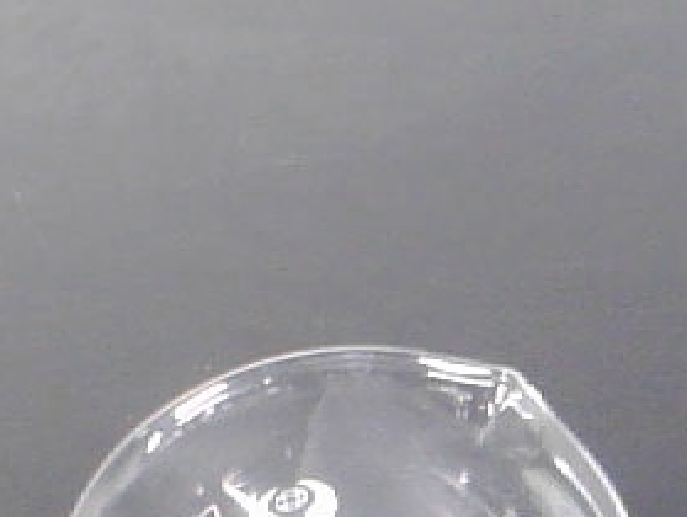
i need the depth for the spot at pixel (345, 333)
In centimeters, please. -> Its depth is about 30.8 cm.
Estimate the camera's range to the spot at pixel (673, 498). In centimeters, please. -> The depth is 26.7 cm.
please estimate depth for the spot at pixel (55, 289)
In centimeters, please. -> It's 32.9 cm away.
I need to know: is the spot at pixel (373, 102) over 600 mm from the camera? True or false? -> False
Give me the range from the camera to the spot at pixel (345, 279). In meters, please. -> The depth is 0.323 m.
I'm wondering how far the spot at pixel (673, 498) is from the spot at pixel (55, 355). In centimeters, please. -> Around 15.4 cm.
